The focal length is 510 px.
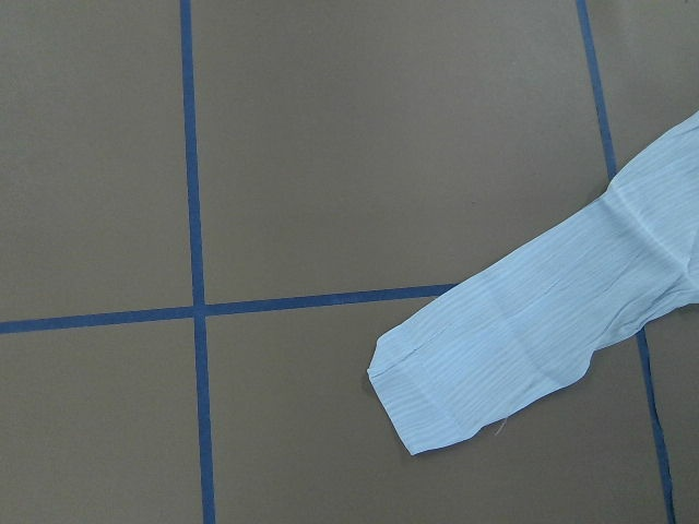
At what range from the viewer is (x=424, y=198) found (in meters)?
0.476

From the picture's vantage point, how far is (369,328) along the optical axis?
0.452 metres

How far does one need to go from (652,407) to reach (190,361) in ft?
1.366

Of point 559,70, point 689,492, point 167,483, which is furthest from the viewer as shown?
point 559,70

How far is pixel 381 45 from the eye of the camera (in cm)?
49.8

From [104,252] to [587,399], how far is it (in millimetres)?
448

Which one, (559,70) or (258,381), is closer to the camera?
(258,381)

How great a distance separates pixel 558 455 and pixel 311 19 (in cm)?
46.8

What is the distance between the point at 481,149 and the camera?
0.489 m

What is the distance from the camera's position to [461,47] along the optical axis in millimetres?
505

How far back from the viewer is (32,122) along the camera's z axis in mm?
456

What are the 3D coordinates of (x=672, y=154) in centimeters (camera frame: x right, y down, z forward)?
(32.0, -11.0, 50.4)

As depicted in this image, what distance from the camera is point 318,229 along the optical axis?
46.2 cm

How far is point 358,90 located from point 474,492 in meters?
0.381

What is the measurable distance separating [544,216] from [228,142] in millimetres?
304

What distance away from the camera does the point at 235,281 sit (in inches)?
17.66

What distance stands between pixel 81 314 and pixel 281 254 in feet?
0.580

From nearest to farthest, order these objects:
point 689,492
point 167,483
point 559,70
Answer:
point 167,483
point 689,492
point 559,70

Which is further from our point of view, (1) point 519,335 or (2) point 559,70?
(2) point 559,70

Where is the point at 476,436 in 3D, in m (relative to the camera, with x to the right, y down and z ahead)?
(0.111, 0.150, 0.446)

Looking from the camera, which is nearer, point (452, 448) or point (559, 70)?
point (452, 448)

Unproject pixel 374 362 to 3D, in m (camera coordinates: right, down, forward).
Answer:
(0.021, 0.086, 0.444)

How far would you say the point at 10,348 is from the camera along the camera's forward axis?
424mm
